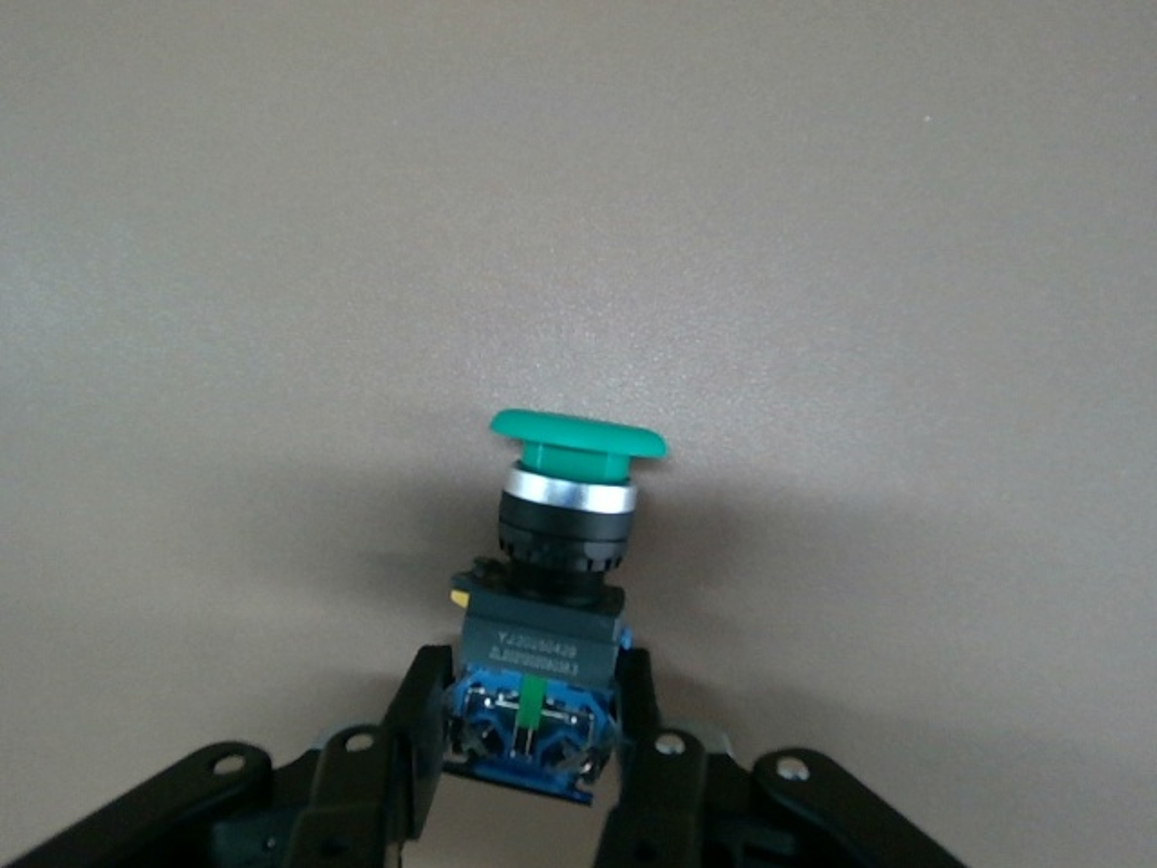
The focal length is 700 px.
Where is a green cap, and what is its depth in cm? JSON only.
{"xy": [564, 447], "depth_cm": 14.8}
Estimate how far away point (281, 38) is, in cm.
17.9
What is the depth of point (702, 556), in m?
0.167
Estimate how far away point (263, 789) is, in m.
0.108
